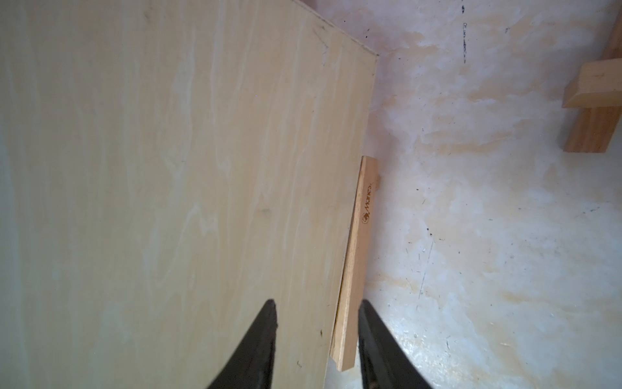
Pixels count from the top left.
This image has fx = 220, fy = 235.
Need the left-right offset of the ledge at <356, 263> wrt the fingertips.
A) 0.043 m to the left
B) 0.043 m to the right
B) 0.043 m to the right
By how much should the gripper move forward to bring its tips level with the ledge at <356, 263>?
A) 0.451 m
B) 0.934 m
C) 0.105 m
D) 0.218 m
C) 0.105 m
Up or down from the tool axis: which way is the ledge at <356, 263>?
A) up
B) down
B) down
